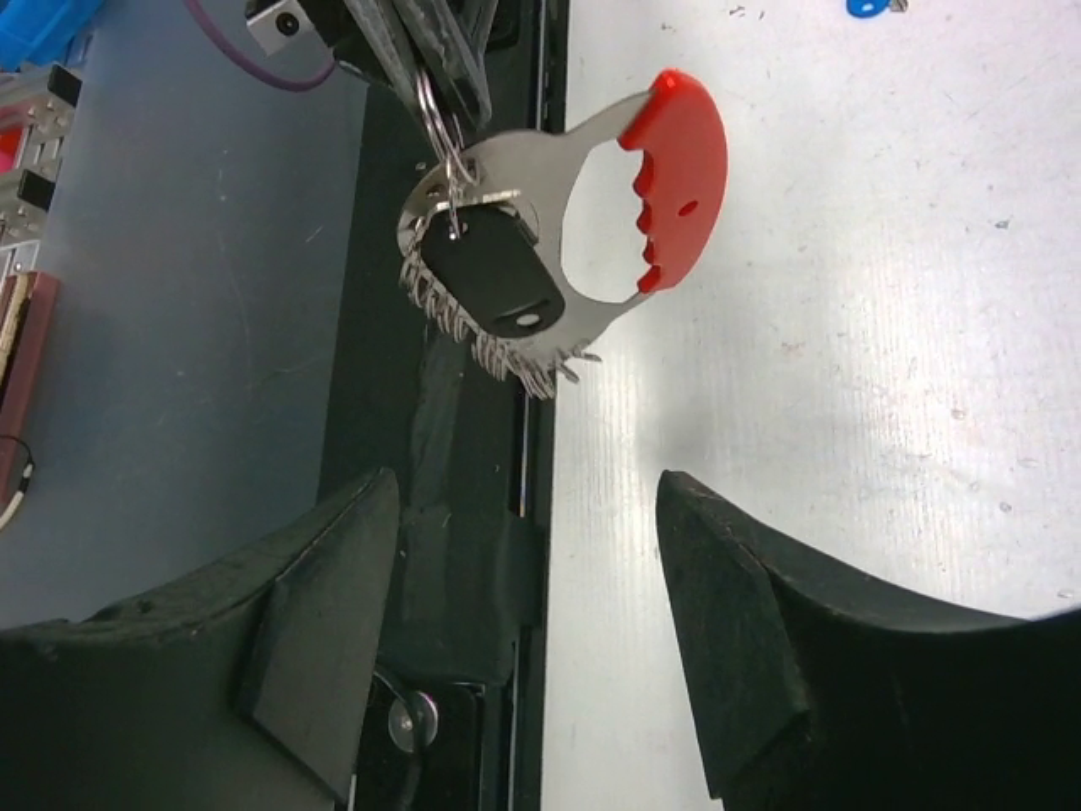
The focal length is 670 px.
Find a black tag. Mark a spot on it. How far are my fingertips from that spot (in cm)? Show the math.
Where the fingertips would meet: at (523, 487), depth ≈ 14.9 cm
Black tag: at (499, 279), depth ≈ 14.1 cm
Ahead = object depth - fingertip depth = 14.1 - 14.9 = -0.8 cm
Right of the fingertips ≈ -0.5 cm
Down from the fingertips ≈ -4.5 cm
Total distance = √(ahead² + right² + down²) = √((-0.8)² + (-0.5)² + (-4.5)²) = 4.6 cm
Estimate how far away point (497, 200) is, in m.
0.127
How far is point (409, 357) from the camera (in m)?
0.417
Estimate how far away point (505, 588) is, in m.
0.356
